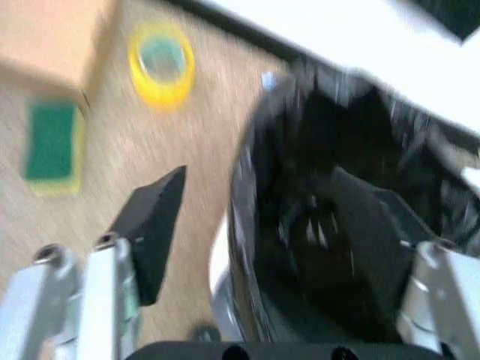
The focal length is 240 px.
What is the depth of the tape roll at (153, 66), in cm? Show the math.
Actual size ≈ 12.1 cm
Opposite edges: (130, 66), (194, 66)
Size in the image = 194 − 130 = 64 px
Distance = focal length × actual size / size in the image = 240 × 12.1 / 64 = 45.4 cm
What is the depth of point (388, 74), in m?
0.553
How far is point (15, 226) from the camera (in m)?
0.365
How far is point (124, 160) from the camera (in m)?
0.442
